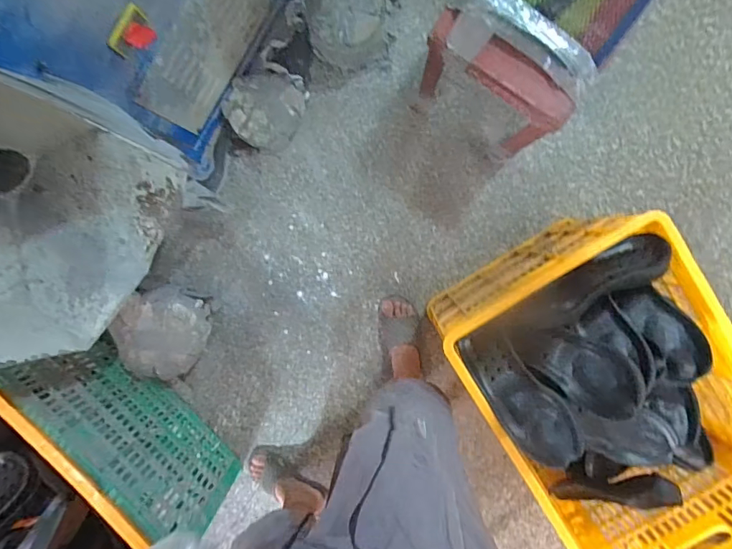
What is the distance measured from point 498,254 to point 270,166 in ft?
2.228

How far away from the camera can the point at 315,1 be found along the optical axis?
3.503 ft

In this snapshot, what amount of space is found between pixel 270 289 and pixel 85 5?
79.0 centimetres

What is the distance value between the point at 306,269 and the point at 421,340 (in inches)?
14.88

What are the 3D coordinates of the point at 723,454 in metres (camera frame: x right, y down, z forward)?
(0.837, 0.421, 1.048)

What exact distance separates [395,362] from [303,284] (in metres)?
0.335

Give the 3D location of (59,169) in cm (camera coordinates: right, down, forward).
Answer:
(-61.6, -21.3, 91.7)

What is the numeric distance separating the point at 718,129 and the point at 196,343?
147.8 centimetres

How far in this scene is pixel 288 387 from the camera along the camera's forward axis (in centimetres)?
130.1

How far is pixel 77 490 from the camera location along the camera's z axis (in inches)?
31.18

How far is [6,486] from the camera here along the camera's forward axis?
90.1 cm

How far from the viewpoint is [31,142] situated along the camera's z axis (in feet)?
2.907

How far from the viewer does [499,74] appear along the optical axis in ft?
2.528

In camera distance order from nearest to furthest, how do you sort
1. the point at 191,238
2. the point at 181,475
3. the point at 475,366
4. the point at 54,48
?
the point at 54,48 < the point at 475,366 < the point at 181,475 < the point at 191,238

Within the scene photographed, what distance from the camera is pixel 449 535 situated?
1.589 ft

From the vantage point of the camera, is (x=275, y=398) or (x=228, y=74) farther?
(x=275, y=398)

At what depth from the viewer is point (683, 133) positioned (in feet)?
3.872

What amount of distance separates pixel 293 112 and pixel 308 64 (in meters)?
0.141

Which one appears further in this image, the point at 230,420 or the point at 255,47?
the point at 230,420

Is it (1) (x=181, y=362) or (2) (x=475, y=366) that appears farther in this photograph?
(1) (x=181, y=362)

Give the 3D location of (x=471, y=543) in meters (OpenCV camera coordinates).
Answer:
(0.117, 0.296, 0.501)

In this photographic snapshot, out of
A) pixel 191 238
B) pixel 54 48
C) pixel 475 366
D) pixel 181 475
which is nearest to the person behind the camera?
pixel 54 48

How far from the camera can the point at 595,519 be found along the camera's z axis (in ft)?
3.640
